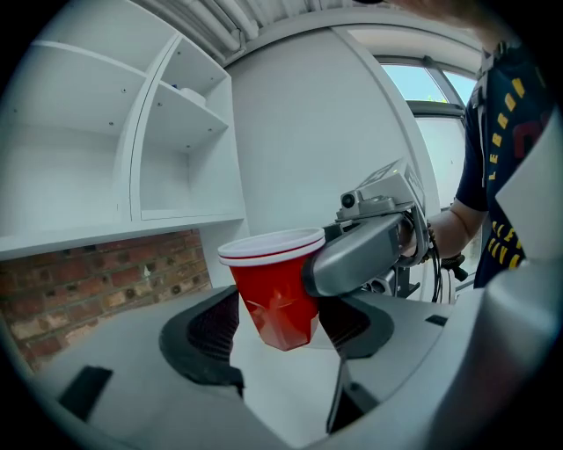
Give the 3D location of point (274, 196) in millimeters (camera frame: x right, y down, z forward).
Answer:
(-34, -144, 724)

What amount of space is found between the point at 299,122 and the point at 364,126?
34.9 centimetres

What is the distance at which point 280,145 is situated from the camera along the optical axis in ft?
2.257

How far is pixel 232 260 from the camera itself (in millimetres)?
65

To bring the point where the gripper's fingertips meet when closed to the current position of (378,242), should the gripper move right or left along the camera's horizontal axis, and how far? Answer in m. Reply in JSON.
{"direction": "right", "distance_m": 0.050}

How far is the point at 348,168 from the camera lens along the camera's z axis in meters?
0.580

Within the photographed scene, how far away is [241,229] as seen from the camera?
0.411 meters

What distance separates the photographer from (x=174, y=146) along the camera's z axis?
0.381 meters

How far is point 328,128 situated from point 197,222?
733 millimetres

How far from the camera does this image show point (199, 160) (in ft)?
1.440

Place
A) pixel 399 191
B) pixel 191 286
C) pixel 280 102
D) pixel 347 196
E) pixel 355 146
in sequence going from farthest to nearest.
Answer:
pixel 280 102
pixel 355 146
pixel 191 286
pixel 347 196
pixel 399 191

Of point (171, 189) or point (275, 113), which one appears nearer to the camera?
point (171, 189)

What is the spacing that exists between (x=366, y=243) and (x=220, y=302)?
3.39 inches

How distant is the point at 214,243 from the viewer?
1.520 ft

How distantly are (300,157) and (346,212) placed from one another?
1.960ft

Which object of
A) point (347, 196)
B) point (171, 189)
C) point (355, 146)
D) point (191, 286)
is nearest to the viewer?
point (347, 196)

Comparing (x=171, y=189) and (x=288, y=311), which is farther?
(x=171, y=189)

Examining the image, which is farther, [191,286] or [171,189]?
[191,286]

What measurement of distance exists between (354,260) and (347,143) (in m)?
0.718

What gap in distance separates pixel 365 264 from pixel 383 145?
2.474 feet

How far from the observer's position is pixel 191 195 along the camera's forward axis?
1.529 feet

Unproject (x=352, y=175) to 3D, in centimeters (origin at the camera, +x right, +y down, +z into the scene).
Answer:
(34.4, -22.8, 57.8)

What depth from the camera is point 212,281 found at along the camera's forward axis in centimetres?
49.7

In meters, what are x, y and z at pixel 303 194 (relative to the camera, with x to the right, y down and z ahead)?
(0.117, -0.143, 0.668)

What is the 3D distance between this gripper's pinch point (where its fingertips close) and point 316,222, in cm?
57.7

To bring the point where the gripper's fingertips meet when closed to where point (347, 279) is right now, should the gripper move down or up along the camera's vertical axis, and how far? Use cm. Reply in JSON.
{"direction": "up", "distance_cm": 2.5}

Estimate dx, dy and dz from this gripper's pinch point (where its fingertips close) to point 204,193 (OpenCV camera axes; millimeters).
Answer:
(-286, -158, 330)
